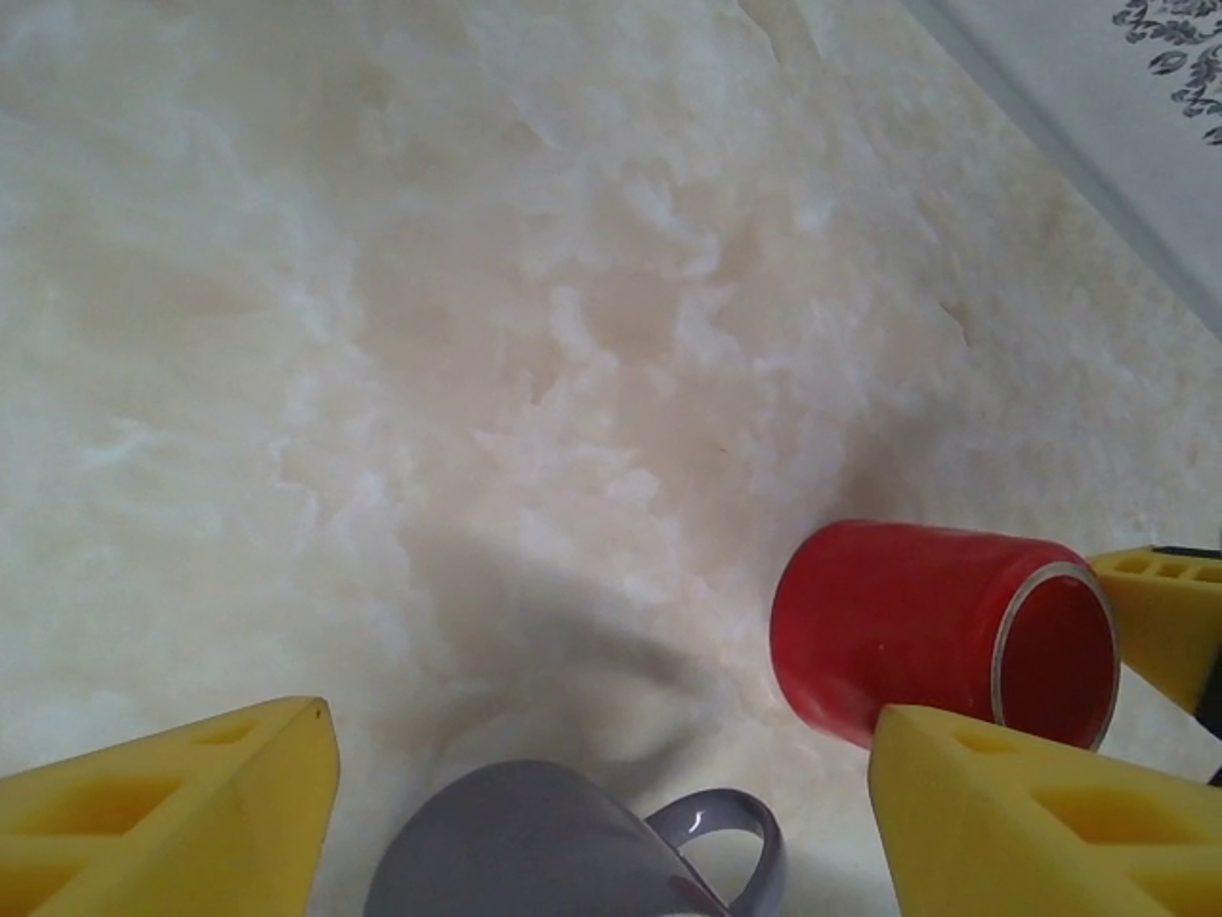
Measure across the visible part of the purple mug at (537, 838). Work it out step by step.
True size ≈ 11.3 cm
Opposite edges: (396, 838), (781, 838)
Size in pixels = 781 - 396 = 385 px
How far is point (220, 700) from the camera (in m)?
0.20
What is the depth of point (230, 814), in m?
0.07
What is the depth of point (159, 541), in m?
0.19
